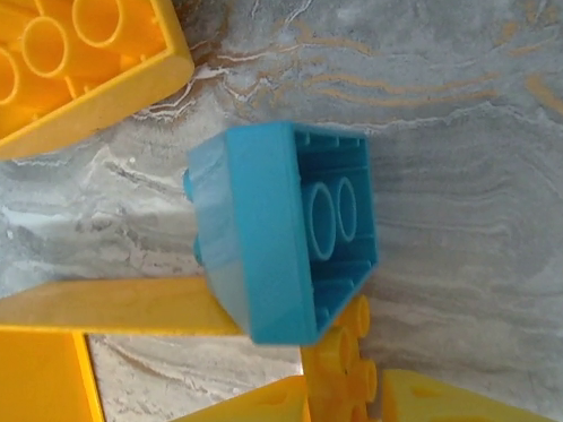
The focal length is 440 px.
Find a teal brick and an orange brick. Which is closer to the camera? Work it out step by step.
Teal brick: at (284, 231), depth ~ 6.1 cm
Orange brick: at (71, 50), depth ~ 9.5 cm
Depths: 6.1 < 9.5
Answer: teal brick
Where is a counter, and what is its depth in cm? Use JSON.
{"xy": [523, 180], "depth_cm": 9.5}
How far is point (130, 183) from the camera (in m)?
0.122
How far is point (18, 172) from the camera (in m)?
0.132
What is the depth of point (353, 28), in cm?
10.0
